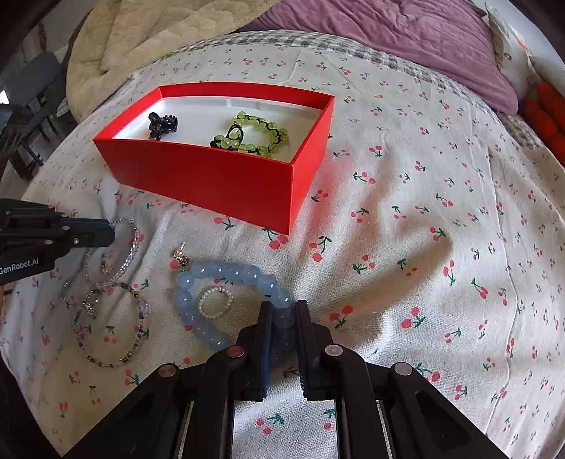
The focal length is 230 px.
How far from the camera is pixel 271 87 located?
151 millimetres

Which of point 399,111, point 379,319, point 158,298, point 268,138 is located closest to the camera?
point 379,319

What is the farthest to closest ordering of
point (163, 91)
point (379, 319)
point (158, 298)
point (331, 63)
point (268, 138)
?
point (331, 63), point (163, 91), point (268, 138), point (158, 298), point (379, 319)

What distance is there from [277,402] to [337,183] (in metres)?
0.148

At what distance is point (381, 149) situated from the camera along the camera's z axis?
0.607 feet

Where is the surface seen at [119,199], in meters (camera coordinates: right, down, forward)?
(-0.143, -0.030, 0.160)

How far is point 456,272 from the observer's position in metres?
0.110

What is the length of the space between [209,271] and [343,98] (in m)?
0.229

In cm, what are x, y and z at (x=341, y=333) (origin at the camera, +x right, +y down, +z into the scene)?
(3.0, 5.1, 10.1)

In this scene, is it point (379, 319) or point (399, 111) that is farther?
point (399, 111)

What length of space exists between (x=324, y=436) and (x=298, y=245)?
11.0cm

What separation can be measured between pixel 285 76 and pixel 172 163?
25.4 cm

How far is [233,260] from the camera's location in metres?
0.132

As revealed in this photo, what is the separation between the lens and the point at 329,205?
0.152 m

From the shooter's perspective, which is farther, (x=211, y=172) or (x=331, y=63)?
(x=331, y=63)

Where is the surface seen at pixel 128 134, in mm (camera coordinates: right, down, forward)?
(-139, -91, 156)

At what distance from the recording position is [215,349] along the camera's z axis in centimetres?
10.4

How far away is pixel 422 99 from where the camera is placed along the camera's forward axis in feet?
0.794

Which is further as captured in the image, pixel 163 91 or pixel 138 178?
pixel 163 91

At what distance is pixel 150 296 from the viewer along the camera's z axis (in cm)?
11.9

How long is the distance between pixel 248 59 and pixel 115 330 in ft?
1.301

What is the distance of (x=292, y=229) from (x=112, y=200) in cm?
16.4

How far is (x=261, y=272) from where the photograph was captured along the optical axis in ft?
0.417
